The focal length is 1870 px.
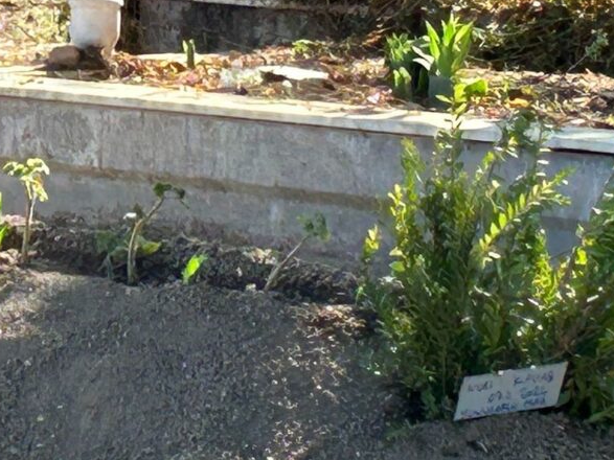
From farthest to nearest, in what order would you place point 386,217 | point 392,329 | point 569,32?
1. point 569,32
2. point 386,217
3. point 392,329

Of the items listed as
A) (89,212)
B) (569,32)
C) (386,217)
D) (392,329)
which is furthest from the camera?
(569,32)

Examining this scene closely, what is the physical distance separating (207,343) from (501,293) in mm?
704

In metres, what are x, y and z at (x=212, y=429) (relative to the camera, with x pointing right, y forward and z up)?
(-0.21, 4.11, -0.44)

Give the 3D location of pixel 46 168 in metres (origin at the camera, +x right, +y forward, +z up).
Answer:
(-0.77, 5.49, 0.18)

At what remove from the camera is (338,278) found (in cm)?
480

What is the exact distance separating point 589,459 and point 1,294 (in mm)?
1478

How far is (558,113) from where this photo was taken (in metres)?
5.74

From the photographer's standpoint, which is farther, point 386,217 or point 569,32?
point 569,32

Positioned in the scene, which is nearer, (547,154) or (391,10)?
(547,154)

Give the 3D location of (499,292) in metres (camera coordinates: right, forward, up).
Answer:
(0.41, 4.08, -0.13)

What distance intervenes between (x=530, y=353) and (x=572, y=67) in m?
3.02

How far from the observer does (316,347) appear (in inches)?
169

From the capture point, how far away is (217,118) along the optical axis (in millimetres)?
5618

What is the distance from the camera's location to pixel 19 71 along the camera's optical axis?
638cm

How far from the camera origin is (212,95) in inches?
230

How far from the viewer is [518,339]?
13.5 ft

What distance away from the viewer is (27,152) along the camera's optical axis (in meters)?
5.92

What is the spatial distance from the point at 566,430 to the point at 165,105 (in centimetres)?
199

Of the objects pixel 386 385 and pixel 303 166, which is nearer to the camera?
pixel 386 385

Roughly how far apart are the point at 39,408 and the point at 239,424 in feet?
1.61

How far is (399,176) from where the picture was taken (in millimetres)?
5431

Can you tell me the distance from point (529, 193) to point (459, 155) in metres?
0.35
